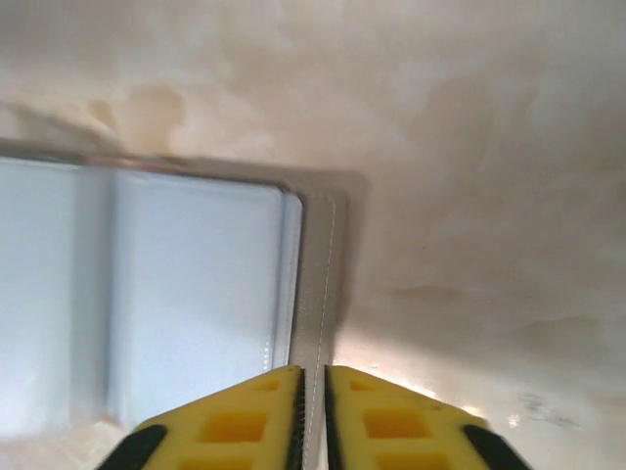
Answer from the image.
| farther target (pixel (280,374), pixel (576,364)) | Pixel (576,364). |
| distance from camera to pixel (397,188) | 11.6cm. |
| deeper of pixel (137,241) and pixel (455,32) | Pixel (137,241). |
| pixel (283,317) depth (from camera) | 12.5cm. |
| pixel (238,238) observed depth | 12.4cm. |
